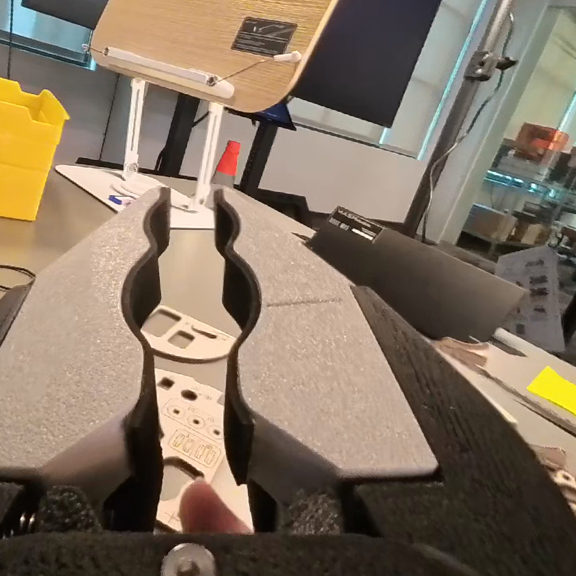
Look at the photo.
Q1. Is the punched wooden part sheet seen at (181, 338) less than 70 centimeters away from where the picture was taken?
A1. Yes

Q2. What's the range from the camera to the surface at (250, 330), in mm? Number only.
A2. 93

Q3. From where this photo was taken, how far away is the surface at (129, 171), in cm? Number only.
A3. 66.2

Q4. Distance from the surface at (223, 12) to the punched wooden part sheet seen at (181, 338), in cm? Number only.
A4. 40.8

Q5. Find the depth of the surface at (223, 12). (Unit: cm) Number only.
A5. 53.0

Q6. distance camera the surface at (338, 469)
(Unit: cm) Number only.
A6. 6.9

